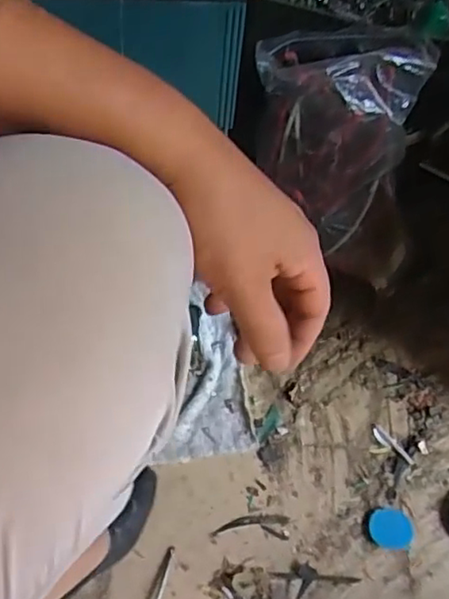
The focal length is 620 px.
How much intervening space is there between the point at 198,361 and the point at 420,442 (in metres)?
0.24

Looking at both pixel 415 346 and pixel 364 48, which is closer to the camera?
pixel 364 48

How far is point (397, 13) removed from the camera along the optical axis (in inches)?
28.52

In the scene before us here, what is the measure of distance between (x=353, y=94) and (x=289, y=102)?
89mm

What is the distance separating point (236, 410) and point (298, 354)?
0.33 meters

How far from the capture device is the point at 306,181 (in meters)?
0.71

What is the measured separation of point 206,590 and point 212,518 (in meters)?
0.06

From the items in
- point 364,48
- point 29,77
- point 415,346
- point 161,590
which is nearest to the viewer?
point 29,77

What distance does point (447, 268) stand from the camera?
758 millimetres

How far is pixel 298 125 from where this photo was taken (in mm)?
721

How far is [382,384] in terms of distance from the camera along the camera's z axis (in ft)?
2.32

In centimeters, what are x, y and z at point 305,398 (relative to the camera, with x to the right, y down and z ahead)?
(8.7, 10.6, 68.5)

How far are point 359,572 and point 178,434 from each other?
0.21 metres

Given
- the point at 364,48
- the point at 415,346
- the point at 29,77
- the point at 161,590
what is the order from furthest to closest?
1. the point at 415,346
2. the point at 364,48
3. the point at 161,590
4. the point at 29,77

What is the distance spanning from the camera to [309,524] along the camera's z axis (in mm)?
615

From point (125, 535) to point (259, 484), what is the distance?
0.14m

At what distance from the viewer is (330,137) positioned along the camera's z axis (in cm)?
66.9

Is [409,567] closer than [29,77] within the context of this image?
No

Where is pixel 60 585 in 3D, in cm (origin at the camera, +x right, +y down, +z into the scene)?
(-13.6, 23.6, 51.5)

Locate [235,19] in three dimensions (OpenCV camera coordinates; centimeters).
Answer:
(1.0, -25.3, 55.4)

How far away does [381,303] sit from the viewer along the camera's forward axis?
30.44 inches

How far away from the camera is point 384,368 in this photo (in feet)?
2.35

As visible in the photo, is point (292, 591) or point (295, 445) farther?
point (295, 445)
